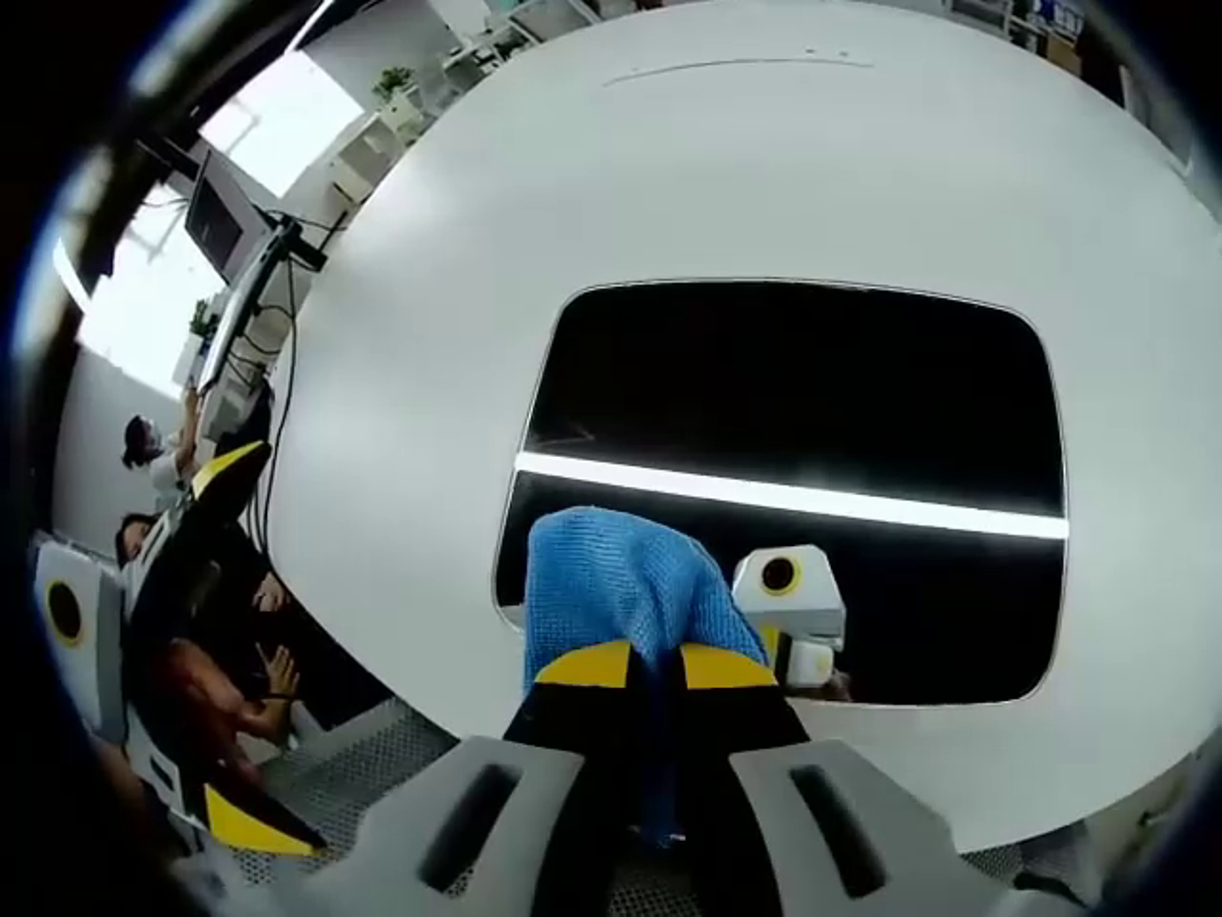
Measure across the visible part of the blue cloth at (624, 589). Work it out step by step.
Real span ≈ 6.0 cm
Edges: (525, 601), (725, 578)
Span in pixels = √((725 - 525)² + (601 - 578)²) = 201 px
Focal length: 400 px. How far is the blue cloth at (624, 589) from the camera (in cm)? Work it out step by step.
Distance = focal length × real span / span in pixels = 400 × 6.0 / 201 = 11.9 cm
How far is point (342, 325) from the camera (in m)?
0.29
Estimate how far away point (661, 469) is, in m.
0.15
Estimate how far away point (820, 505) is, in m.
0.12
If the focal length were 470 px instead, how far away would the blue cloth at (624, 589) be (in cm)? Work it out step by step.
Distance = focal length × real span / span in pixels = 470 × 6.0 / 201 = 14.0 cm
